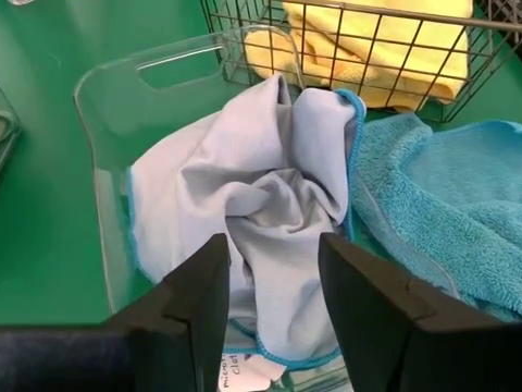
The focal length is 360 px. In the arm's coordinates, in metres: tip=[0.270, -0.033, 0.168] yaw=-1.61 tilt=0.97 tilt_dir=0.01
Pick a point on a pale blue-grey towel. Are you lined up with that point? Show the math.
Pale blue-grey towel: at (250, 207)
Spot straight below the gripper: (271, 348)
Offset right in the picture ≈ -0.010 m
Offset up in the picture ≈ 0.081 m
Picture right, in the arm's axes = (cos(yaw), sin(yaw)) = (cos(-1.61), sin(-1.61)) = (-0.039, -0.999)
Picture up, in the arm's axes = (-sin(yaw), cos(yaw)) = (0.999, -0.039)
Move = offset right * picture right + offset up * picture up = -0.010 * (-0.039, -0.999) + 0.081 * (0.999, -0.039) = (0.081, 0.007) m
Goal = tip + move = (0.270, -0.033) + (0.081, 0.007) = (0.351, -0.026) m
Distance to move = sqrt(0.081^2 + 0.007^2) = 0.081 m
Lined up (within 0.02 m)? 0.081 >= 0.02, so no
